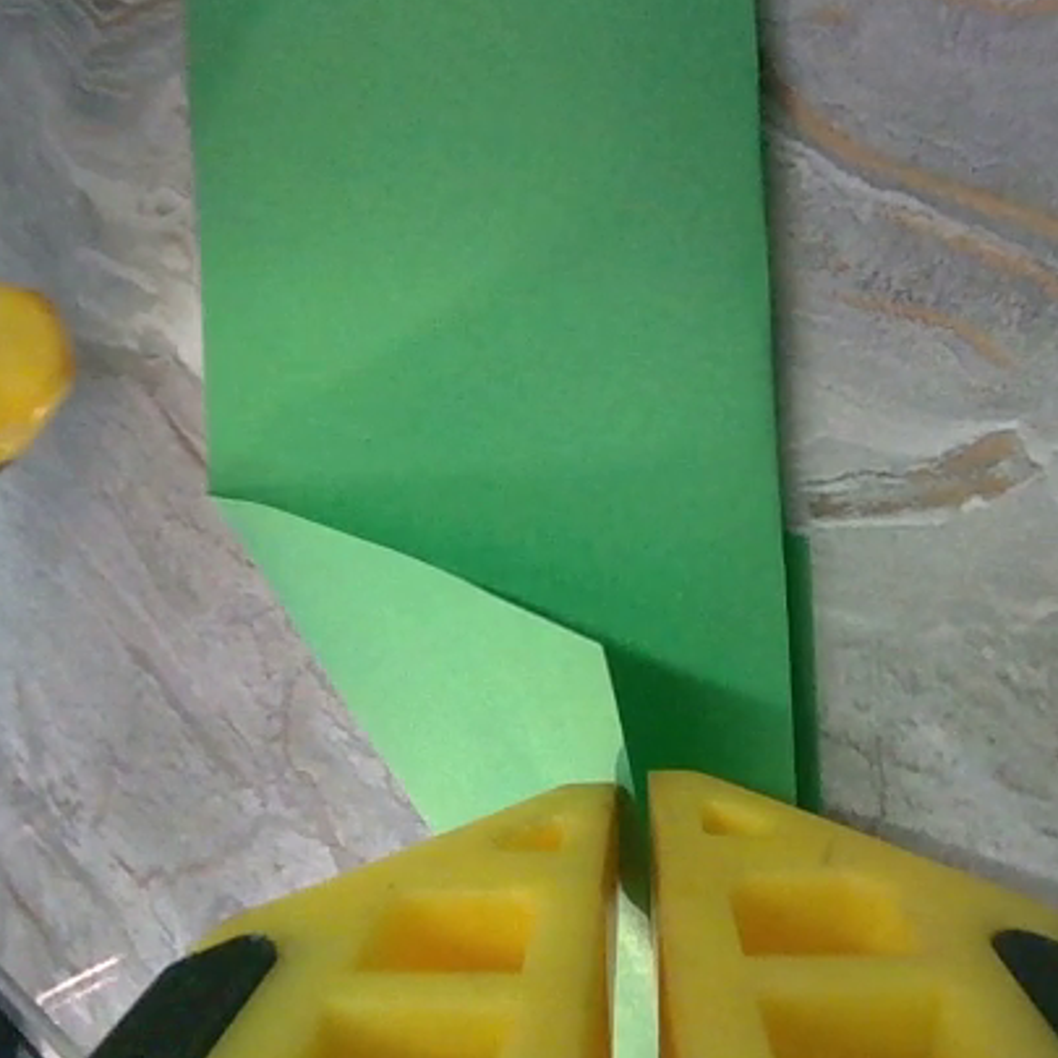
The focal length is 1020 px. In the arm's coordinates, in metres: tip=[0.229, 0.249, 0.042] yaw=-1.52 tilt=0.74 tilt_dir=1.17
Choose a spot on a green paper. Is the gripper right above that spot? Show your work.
Green paper: at (476, 66)
Spot straight below the gripper: (779, 732)
Error right in the image: about -0.042 m
Error up in the image: about 0.077 m
Image right, in the arm's axes = (cos(yaw), sin(yaw)) = (cos(-1.52), sin(-1.52)) = (0.051, -0.999)
Image up, in the arm's axes = (-sin(yaw), cos(yaw)) = (0.999, 0.051)
Move = error right * image right + error up * image up = -0.042 * (0.051, -0.999) + 0.077 * (0.999, 0.051) = (0.075, 0.046) m
Goal = tip + move = (0.229, 0.249) + (0.075, 0.046) = (0.304, 0.295) m
Length of the move = sqrt(0.075^2 + 0.046^2) = 0.088 m
Lined up (within 0.02 m)? 0.088 >= 0.02, so no
